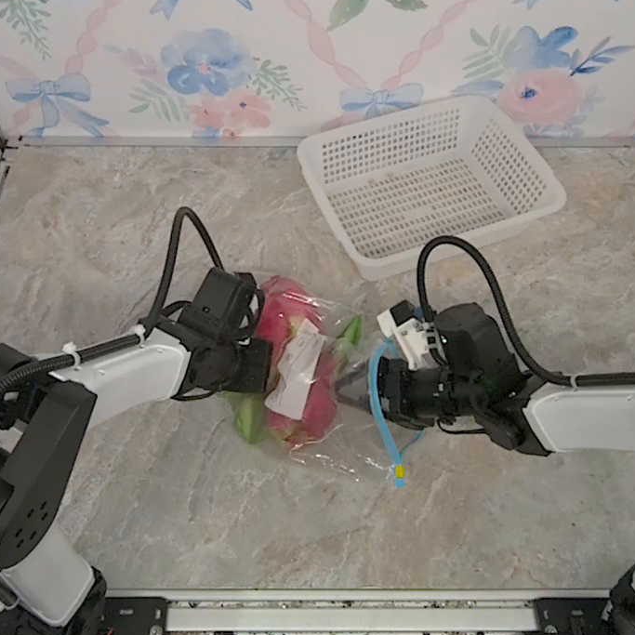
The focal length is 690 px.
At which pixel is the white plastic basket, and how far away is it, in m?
(416, 189), 1.156 m
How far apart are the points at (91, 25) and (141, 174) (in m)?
0.254
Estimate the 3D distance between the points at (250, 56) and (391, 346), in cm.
54.1
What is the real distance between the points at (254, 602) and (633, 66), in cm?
97.6
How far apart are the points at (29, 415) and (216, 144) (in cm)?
78.1
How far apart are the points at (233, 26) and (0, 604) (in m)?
0.814
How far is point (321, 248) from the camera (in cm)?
108.7
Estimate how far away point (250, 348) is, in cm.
85.3
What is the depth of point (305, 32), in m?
1.090
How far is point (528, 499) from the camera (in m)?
0.851
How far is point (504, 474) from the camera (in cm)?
87.0
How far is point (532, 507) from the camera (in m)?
0.844
